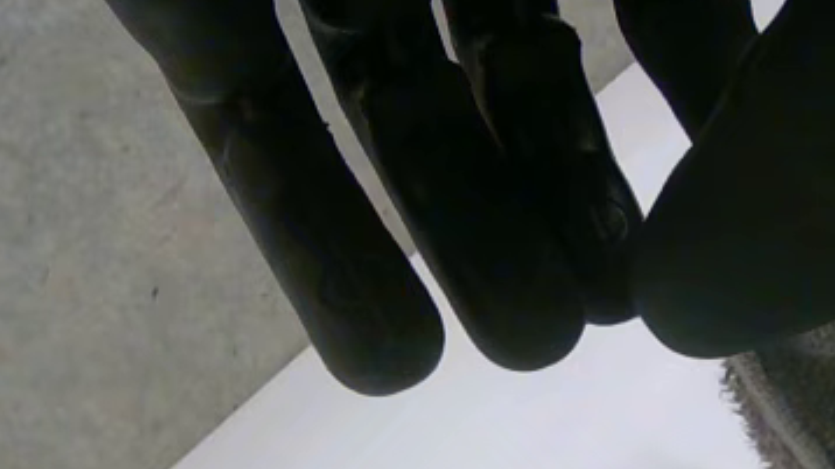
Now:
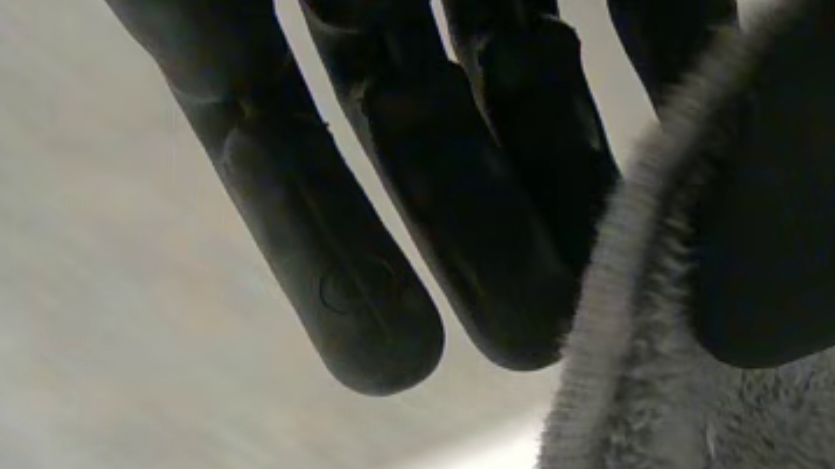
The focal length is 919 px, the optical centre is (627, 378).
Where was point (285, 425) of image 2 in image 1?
[97, 411]
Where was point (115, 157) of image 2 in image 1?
out of view
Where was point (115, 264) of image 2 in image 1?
out of view
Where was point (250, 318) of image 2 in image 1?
[21, 331]
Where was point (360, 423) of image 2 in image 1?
[164, 386]
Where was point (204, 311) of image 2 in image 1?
out of view
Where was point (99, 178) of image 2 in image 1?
out of view
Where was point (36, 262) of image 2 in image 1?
out of view
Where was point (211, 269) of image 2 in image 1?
out of view
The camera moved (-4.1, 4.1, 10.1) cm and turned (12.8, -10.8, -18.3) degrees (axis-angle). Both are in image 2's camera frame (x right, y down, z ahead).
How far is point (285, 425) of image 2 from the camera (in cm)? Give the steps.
In image 1: (97, 411)
Lens distortion: small
With the camera's turn undone = (97, 411) rotated by (-12.8, 10.8, 18.3) degrees = (284, 474)
Disparity in y = 474 − 425 = 49 px
Pixels from centre = 474 − 378 = 96 px
Depth = (focal length × move down − pixels from centre × move ahead) ÷ disparity = (919 × 4.1 − 96 × 10.1) ÷ 49 = (3767.9 − 969.6) ÷ 49 = 2798.3 ÷ 49 = 57.1 cm
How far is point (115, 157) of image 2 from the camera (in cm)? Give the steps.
In image 1: out of view, so can't triangulate
Depth ≈ 53.4 cm
